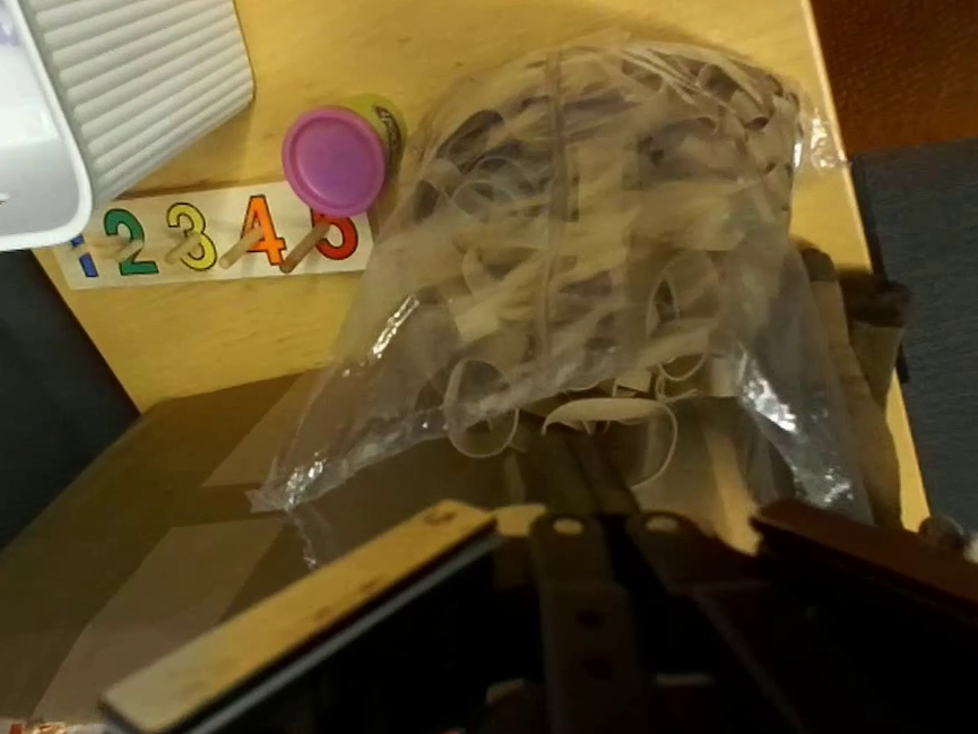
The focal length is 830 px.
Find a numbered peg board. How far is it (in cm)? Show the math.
Position in the image: (201, 218)
Endpoints: (208, 190), (214, 280)
Apparent span = √((214 − 208)² + (280 − 190)²) = 90 px
Real span ≈ 5.4 cm
Distance from the camera = focal length × real span / apparent span = 830 × 5.4 / 90 = 49.8 cm
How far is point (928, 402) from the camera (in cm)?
123.6
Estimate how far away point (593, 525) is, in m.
0.126
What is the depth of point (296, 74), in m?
0.425
